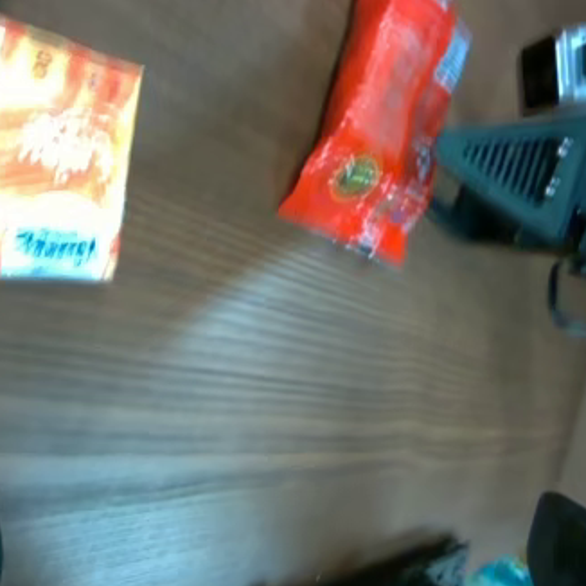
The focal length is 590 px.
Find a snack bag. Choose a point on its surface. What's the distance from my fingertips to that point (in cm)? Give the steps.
Where the fingertips would meet: pixel (258, 524), depth ≈ 9.5 cm
Snack bag: pixel (45, 115), depth ≈ 17.8 cm
Ahead = object depth - fingertip depth = 17.8 - 9.5 = 8.3 cm
Right of the fingertips ≈ -6.6 cm
Down from the fingertips ≈ -9.6 cm
Total distance = √(ahead² + right² + down²) = √(8.3² + (-6.6)² + (-9.6)²) = 14.3 cm
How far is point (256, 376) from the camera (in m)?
0.32
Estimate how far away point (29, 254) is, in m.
0.19
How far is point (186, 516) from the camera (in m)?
0.31
